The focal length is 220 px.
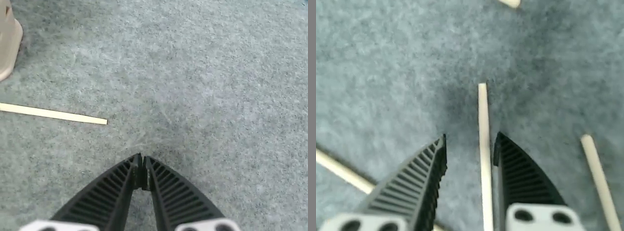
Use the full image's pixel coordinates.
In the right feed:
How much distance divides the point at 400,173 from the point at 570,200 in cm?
10.1

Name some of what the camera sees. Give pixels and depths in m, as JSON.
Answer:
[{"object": "chopstick", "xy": [483, 125], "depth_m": 0.131}]

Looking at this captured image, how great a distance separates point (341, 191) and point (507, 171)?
0.112m

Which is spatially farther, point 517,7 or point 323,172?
point 323,172

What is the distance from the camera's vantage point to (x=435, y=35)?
4.97 inches

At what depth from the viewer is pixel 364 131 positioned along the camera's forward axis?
5.38 inches

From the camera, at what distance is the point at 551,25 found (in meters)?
0.120

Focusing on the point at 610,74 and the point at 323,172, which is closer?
the point at 610,74

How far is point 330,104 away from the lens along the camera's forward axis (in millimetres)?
136

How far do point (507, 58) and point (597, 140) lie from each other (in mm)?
70

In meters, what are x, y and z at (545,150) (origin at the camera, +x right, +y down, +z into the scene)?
(0.044, 0.020, 0.131)

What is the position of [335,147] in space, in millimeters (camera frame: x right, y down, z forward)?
(-84, 20, 140)

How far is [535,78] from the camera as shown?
0.125 m

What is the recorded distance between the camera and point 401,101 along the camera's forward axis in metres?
0.132

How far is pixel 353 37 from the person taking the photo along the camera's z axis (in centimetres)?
12.9

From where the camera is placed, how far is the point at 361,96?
134 millimetres

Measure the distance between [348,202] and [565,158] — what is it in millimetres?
139
